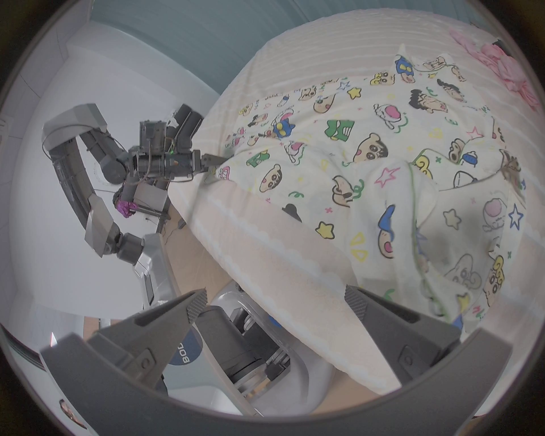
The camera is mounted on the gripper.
**Checking: how far is pixel 238,210 from my camera right now?
A: 27.6cm
B: 12.1cm
C: 18.3cm**
A: 27.6cm

**Find the depth of pixel 292,297.
A: 26.4cm
B: 17.5cm**
B: 17.5cm

**Depth comparison between pixel 284,254 and pixel 196,255: which is farther?
A: pixel 196,255
B: pixel 284,254**
A: pixel 196,255

**Please estimate how far pixel 141,197 lies from pixel 219,258.
A: 448.7cm
B: 226.5cm
C: 114.4cm**
B: 226.5cm

**What's the distance from my viewpoint to pixel 219,258?
A: 59.9cm
B: 28.6cm**
B: 28.6cm

**hey which is further back, pixel 141,197 or pixel 406,220
A: pixel 141,197
B: pixel 406,220**
A: pixel 141,197

**How much is the distance from pixel 196,255 to pixel 284,254?
A: 61.8cm
B: 121.8cm
C: 31.3cm
D: 240.1cm**
B: 121.8cm

